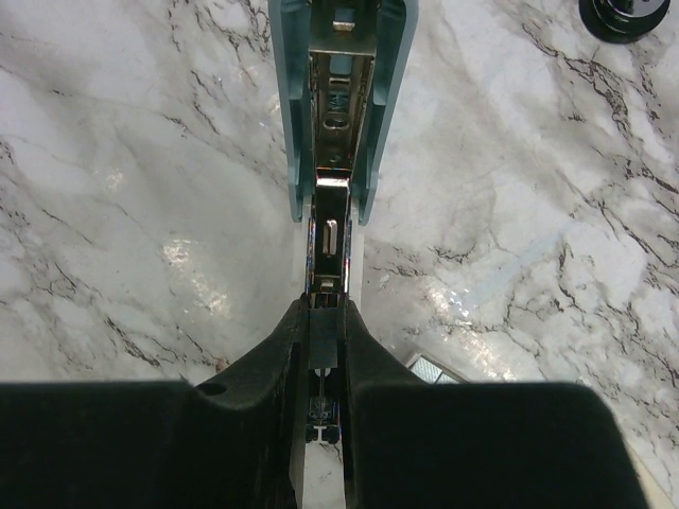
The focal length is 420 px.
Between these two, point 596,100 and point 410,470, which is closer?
point 410,470

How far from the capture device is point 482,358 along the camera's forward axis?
18.6cm

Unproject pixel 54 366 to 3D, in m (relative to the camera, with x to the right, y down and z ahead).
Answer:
(-0.127, 0.048, 0.181)

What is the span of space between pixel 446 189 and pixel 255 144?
86mm

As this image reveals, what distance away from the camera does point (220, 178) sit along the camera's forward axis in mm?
182

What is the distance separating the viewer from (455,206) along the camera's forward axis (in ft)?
0.608

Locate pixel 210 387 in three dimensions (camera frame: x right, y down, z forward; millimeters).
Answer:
(-24, 24, 75)

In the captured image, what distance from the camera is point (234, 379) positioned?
0.082 m

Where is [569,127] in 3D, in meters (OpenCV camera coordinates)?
(0.102, -0.058, 0.186)

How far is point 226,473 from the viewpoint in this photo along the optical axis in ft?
0.173

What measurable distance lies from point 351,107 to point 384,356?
0.220 feet

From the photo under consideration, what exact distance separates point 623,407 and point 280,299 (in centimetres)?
16.4

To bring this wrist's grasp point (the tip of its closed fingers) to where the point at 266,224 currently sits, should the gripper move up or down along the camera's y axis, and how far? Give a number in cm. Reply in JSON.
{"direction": "up", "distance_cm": 3.4}

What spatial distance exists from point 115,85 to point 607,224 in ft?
0.748

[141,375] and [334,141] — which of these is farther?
[141,375]

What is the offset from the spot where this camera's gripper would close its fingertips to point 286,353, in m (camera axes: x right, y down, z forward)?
(-0.007, 0.003, -0.053)

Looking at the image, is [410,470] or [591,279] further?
[591,279]

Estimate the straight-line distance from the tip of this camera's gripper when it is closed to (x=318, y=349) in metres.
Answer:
0.014

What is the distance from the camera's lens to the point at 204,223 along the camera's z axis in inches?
7.18

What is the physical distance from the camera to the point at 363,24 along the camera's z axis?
9.4 centimetres

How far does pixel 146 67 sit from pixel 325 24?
0.404 ft

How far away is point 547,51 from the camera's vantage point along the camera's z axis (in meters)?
0.186

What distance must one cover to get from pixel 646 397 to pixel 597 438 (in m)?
0.204

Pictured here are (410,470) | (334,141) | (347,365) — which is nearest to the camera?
(410,470)

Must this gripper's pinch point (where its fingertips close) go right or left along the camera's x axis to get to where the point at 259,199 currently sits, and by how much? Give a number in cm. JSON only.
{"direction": "left", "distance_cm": 3.0}

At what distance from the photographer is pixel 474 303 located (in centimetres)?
18.6

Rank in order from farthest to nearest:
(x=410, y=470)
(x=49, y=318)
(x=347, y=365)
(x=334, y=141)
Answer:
(x=49, y=318) > (x=334, y=141) > (x=347, y=365) > (x=410, y=470)
